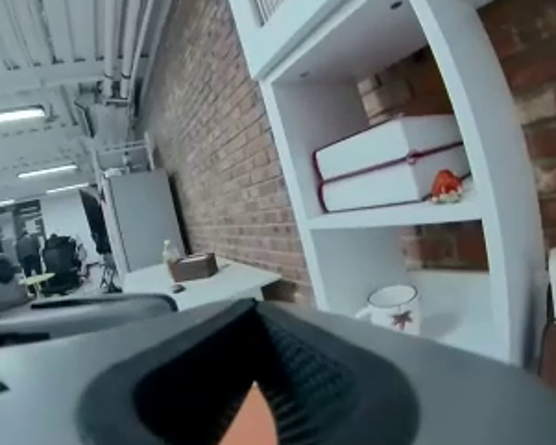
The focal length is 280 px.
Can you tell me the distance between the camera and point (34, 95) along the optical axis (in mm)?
2261

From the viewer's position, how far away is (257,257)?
135.7 centimetres

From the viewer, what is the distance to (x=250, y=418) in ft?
0.99

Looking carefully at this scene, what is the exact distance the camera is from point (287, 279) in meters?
1.17

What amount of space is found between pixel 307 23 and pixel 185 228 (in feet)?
7.53

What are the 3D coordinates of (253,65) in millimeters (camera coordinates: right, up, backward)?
(-38, 258, -410)

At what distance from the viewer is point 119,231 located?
80.48 inches

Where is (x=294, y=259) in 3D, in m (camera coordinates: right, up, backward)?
(0.064, -0.143, -1.085)

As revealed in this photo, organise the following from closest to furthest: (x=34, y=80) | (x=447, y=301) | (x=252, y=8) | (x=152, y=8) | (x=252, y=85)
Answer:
1. (x=252, y=8)
2. (x=447, y=301)
3. (x=252, y=85)
4. (x=152, y=8)
5. (x=34, y=80)

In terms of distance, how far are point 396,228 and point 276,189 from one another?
0.58 metres

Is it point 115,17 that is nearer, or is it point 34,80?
point 115,17

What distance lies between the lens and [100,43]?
204.2 centimetres

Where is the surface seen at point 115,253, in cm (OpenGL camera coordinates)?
(-137.6, -30.8, -219.4)

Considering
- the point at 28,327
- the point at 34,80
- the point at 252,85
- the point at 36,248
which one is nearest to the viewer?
the point at 28,327

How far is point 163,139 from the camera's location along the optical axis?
2336 millimetres

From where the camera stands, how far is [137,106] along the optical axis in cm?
308.1

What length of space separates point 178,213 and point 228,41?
1771 millimetres

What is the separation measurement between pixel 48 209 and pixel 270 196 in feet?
12.35

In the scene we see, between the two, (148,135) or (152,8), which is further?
(148,135)

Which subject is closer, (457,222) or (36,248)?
(457,222)

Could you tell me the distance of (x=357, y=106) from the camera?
1.695 feet

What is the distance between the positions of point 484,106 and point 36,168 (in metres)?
4.58

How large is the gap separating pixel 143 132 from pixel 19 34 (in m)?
1.73
